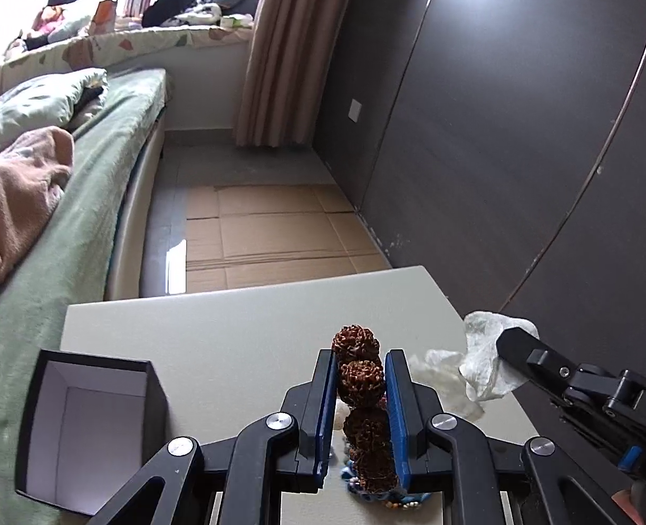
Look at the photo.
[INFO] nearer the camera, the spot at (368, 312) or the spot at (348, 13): spot at (368, 312)
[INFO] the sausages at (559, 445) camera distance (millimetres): can't see any sausages
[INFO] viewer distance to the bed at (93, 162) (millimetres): 489
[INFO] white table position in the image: (230, 326)
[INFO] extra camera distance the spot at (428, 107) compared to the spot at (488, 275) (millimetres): 143
